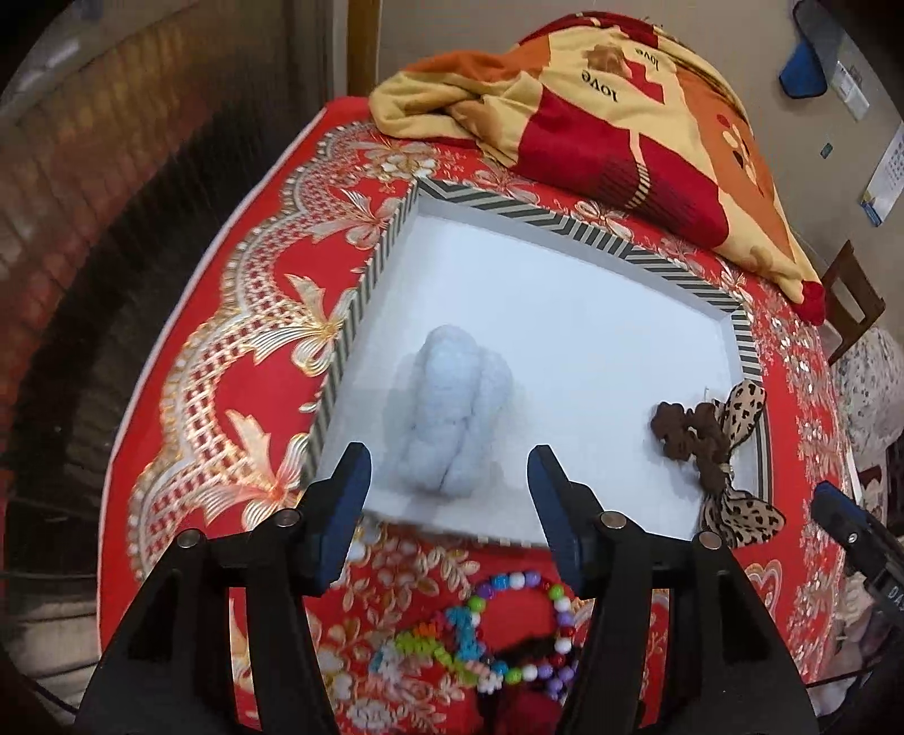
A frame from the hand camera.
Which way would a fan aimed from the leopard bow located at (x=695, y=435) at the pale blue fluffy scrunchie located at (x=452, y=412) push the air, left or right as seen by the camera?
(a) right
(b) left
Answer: b
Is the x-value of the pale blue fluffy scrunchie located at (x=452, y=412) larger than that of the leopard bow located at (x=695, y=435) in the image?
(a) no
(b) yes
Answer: a
